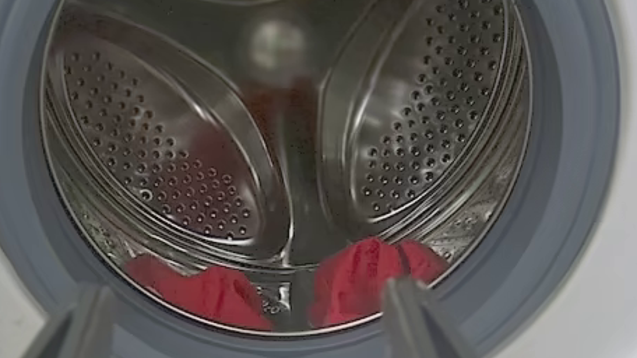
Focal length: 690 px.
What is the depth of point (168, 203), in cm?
81.0
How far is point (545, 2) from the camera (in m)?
0.332
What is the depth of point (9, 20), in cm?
34.2
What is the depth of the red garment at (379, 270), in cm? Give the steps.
True size ≈ 10.2 cm
Opposite edges: (312, 308), (424, 245)
Size in pixels = √((424 − 312)² + (308 − 245)²) = 129 px
Distance = focal length × true size ÷ size in pixels = 690 × 10.2 ÷ 129 = 54.6 cm
